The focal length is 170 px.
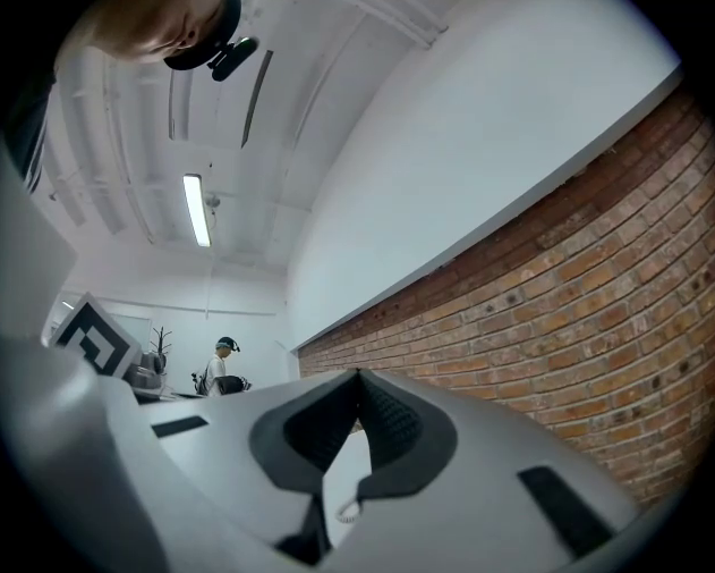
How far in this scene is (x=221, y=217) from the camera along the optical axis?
215.4 centimetres

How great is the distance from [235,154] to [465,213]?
7.748 feet

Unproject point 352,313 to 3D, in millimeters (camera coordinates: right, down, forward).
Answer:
(-30, 181, 1125)

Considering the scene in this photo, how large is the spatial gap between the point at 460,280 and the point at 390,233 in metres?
0.40

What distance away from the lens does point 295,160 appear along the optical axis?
1663mm

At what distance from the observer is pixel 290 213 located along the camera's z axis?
2368 mm

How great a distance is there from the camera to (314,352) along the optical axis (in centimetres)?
207.2

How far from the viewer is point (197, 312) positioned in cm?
244.6

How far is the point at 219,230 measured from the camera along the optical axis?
237.8 centimetres

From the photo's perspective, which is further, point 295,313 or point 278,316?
point 278,316

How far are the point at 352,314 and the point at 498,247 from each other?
908 millimetres

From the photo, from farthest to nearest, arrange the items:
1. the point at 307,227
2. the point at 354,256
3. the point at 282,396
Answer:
the point at 307,227 > the point at 354,256 > the point at 282,396

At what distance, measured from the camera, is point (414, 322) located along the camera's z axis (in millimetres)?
822

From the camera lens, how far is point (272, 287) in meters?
3.34

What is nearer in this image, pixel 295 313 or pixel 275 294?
pixel 295 313

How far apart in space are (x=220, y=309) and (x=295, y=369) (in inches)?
70.40

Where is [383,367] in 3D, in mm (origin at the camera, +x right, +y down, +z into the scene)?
(158, 487, 975)

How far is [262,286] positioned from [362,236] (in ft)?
9.77

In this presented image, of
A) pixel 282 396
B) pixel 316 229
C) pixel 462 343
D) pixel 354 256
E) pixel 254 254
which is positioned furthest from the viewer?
pixel 254 254

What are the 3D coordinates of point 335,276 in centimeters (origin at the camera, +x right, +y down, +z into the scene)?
(-16.8, -8.0, 132.8)

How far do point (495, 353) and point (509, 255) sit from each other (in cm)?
34.2

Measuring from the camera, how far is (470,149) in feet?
1.48
